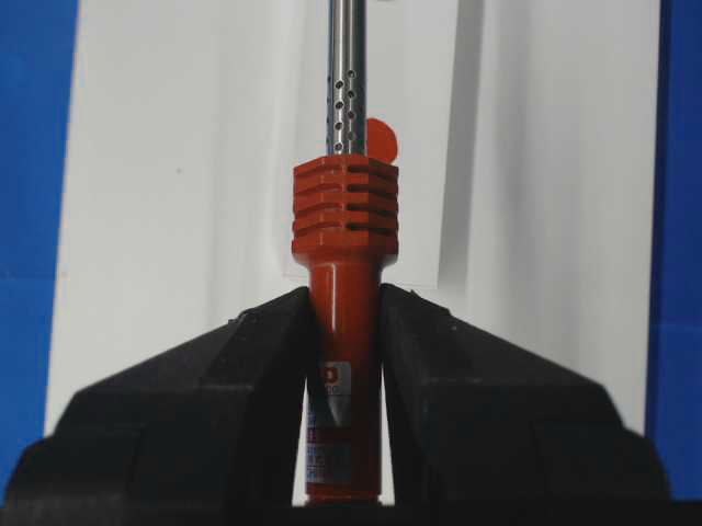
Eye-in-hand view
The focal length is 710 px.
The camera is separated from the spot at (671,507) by 7 centimeters.
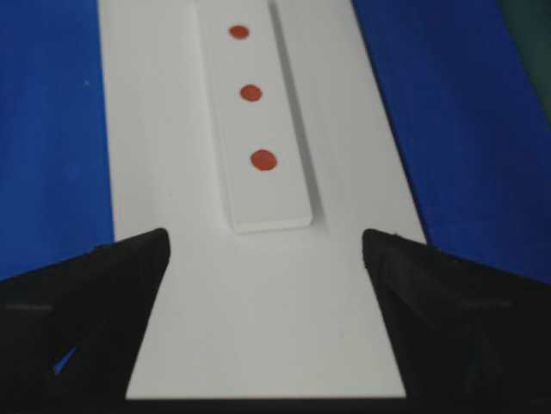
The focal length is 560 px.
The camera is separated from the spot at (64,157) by 41 centimeters.
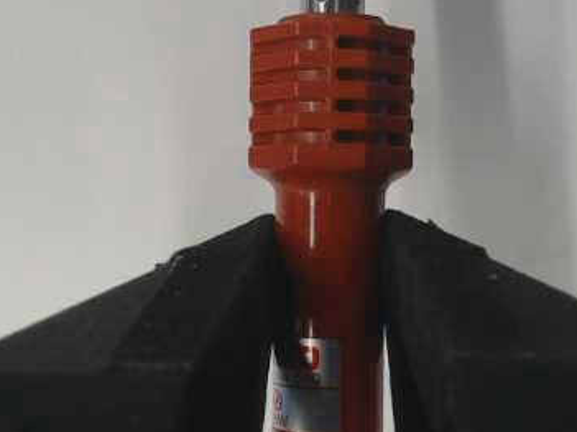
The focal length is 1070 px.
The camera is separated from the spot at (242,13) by 20 centimeters.
